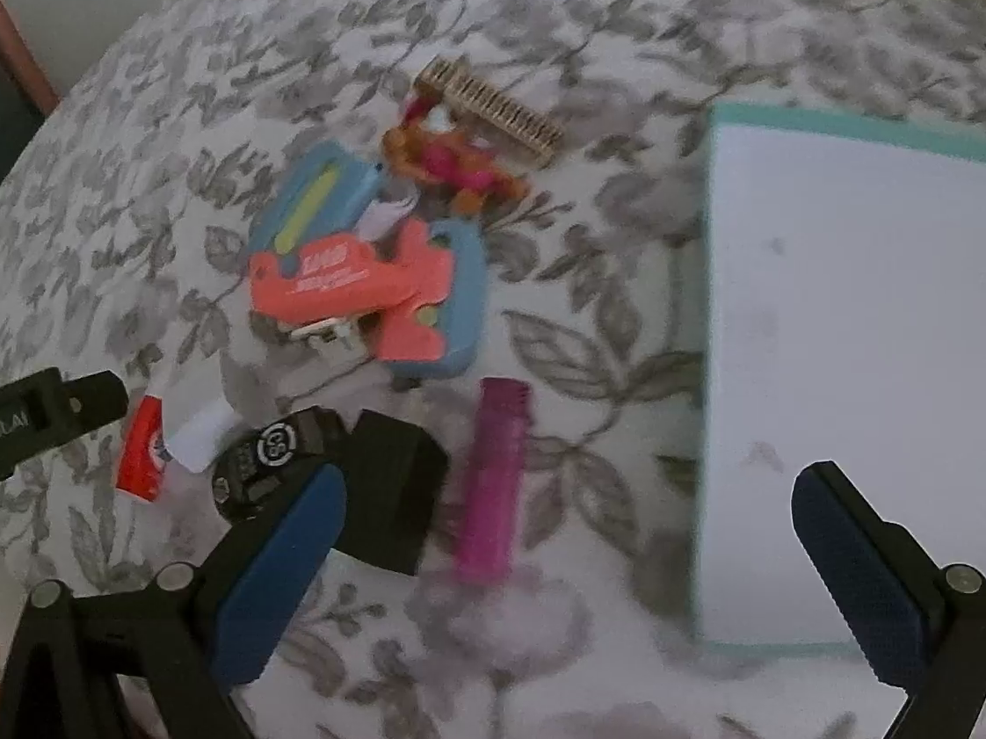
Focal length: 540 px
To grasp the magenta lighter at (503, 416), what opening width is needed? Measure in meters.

about 0.020 m

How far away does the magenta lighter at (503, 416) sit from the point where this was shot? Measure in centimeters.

about 19.9 cm

